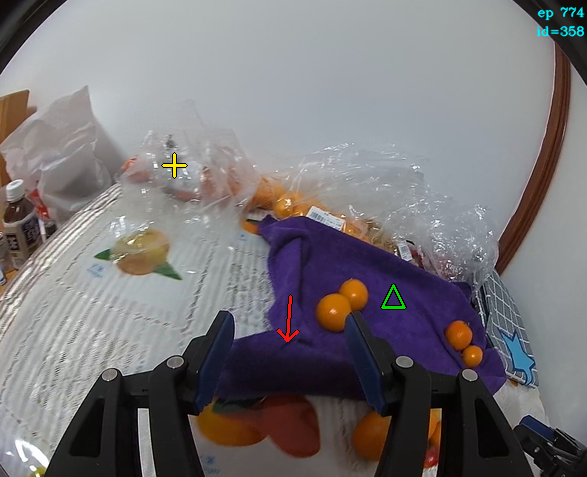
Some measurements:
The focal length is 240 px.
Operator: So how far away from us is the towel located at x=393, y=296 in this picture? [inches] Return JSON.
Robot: {"answer_in": 11.8}
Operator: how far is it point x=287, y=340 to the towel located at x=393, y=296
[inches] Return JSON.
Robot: {"answer_in": 8.6}
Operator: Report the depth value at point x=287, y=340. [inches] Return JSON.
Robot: {"answer_in": 5.4}
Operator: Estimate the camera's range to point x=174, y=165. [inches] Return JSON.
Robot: {"answer_in": 9.8}
